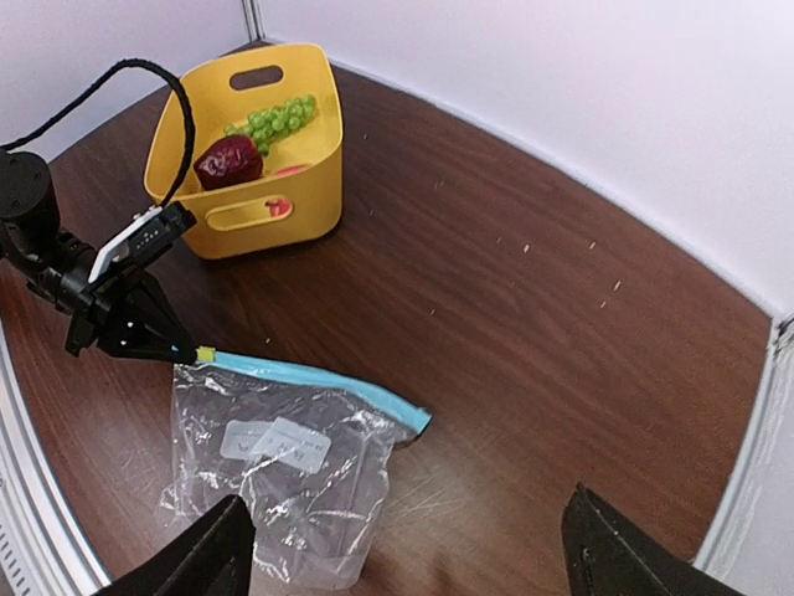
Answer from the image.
Q: Would reaching the white label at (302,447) require the gripper fingertips to move farther than 20 cm in a straight line? Answer in JSON.
A: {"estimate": true}
Q: Determine whether the gripper fingers lie to the left or right of the yellow basket at (254,224) in image coordinates. Answer in JSON.
A: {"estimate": "right"}
Q: Toward the yellow basket at (254,224) in the image: is the white label moved up or down? Answer in JSON.
A: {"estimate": "up"}
